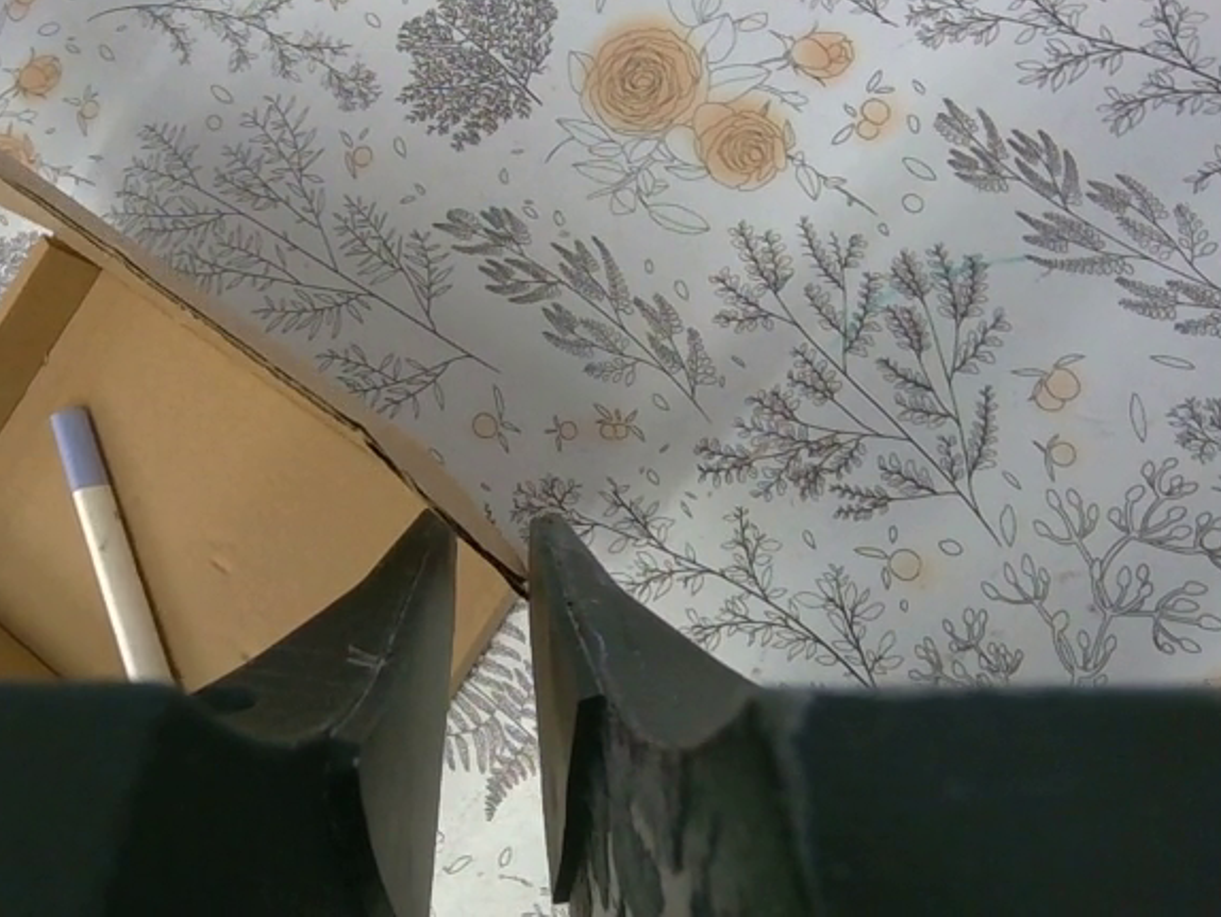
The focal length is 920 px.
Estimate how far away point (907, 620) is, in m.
0.268
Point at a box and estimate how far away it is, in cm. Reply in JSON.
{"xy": [271, 481], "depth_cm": 31.5}
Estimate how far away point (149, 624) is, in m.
0.313
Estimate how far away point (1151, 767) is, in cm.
3.2
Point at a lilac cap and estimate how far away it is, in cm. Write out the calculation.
Position in the image: (84, 464)
Endpoints: (66, 409), (90, 486)
Span in the image = √((90 − 66)² + (486 − 409)²) = 81 px
Actual span ≈ 3.0 cm
Distance from the camera = focal length × actual span ÷ span in the image = 920 × 3.0 ÷ 81 = 34.1 cm
